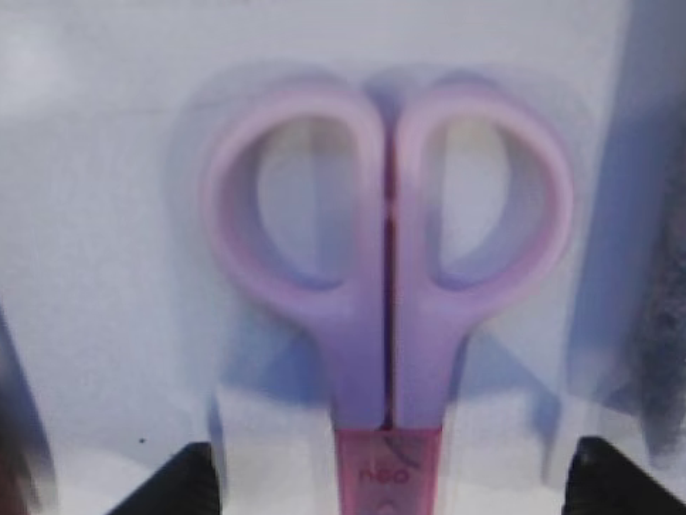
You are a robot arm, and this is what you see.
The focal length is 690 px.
### The pink scissors located at 389,369 — depth?
Close to 11.1cm.

### From the end effector's own viewpoint, up or down to point at the pink scissors located at 389,369?
Go up to aim at the pink scissors located at 389,369.

